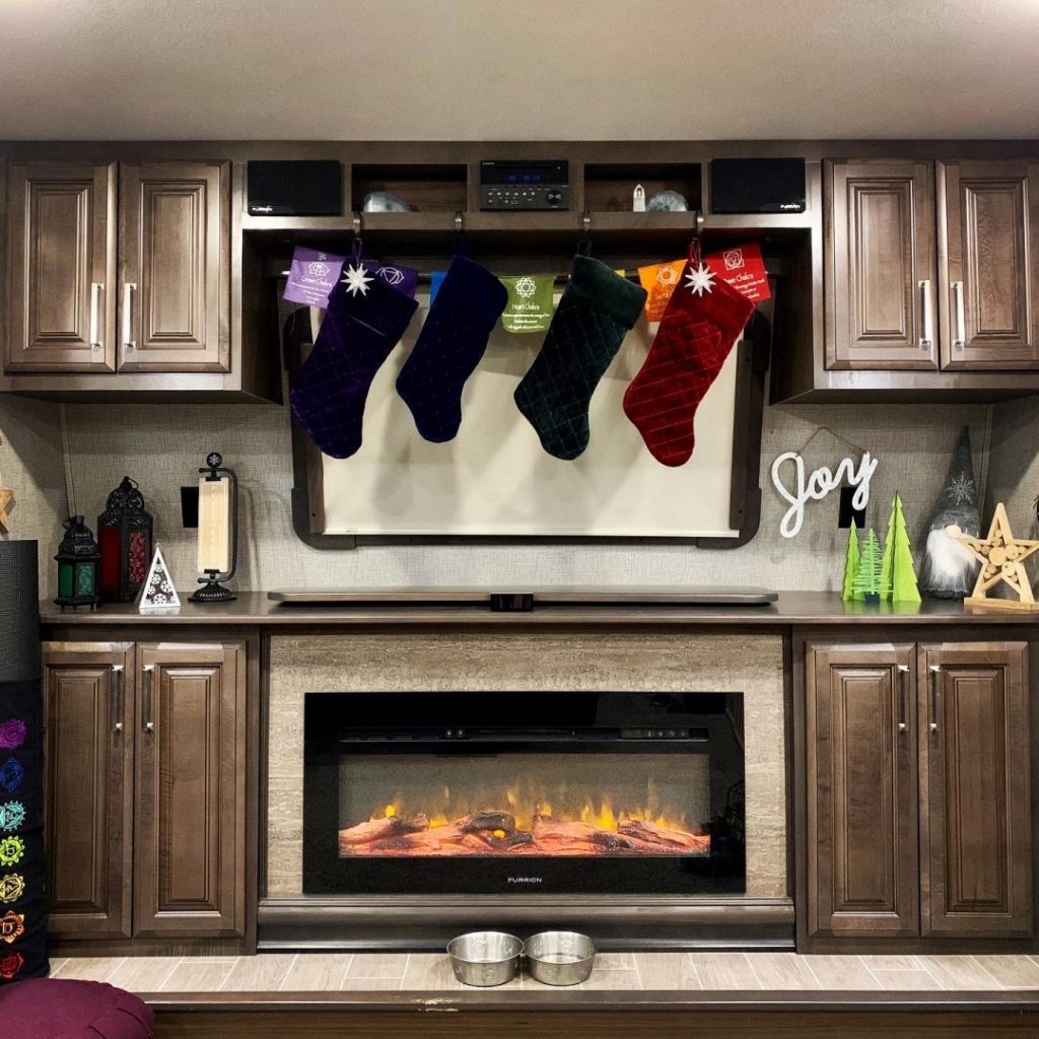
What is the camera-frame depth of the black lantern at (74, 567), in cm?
245.9
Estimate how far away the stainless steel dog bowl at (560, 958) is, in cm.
221.1
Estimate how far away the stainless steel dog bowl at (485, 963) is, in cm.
219.9
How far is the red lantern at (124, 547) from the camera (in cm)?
263.3
